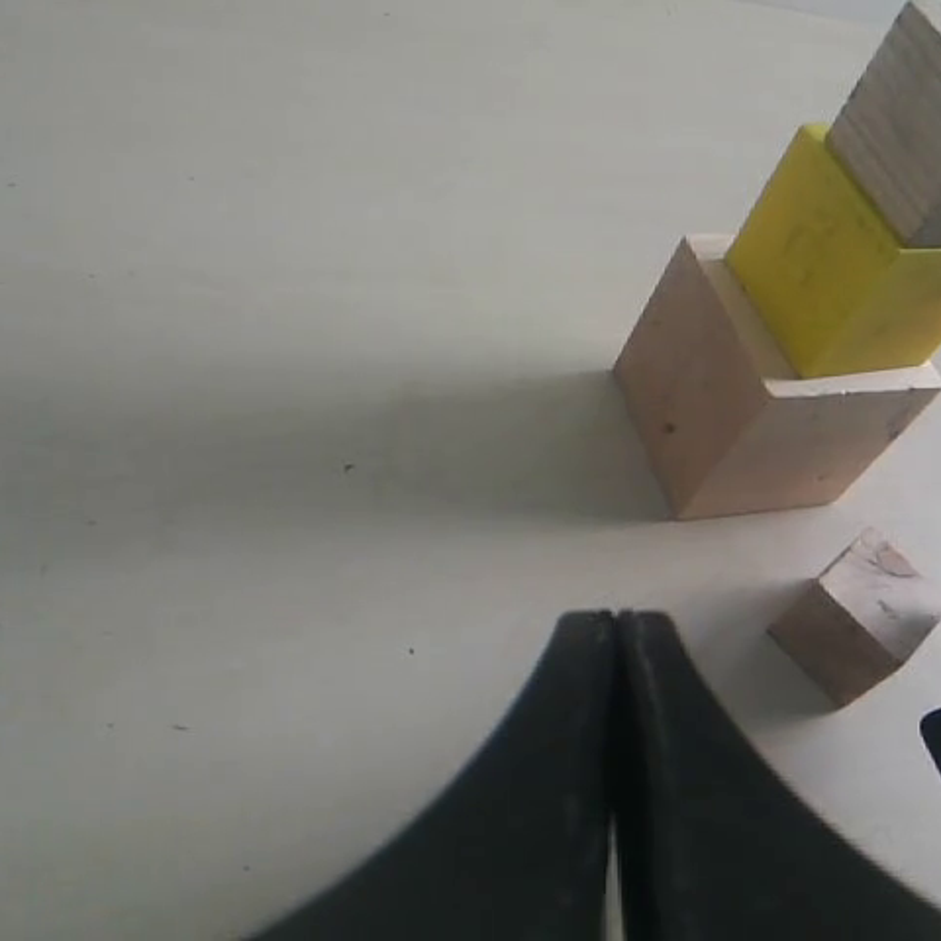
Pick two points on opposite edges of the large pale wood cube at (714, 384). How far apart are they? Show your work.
True size ≈ 10.6 cm
Edges: (634, 333), (857, 475)
Size in the image = √((857 - 634)² + (475 - 333)²) = 264 px
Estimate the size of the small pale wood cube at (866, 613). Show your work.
True size ≈ 5.4 cm
Edges: (807, 673), (912, 568)
Size in the image = √((912 - 807)² + (673 - 568)²) = 148 px
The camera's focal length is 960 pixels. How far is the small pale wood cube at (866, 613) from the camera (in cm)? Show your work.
Distance from the camera = focal length × true size / size in the image = 960 × 5.4 / 148 = 35.0 cm
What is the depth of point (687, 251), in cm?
35.7
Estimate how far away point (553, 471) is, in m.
0.367
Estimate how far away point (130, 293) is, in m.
0.349
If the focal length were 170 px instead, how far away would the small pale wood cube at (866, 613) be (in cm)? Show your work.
Distance from the camera = focal length × true size / size in the image = 170 × 5.4 / 148 = 6.2 cm
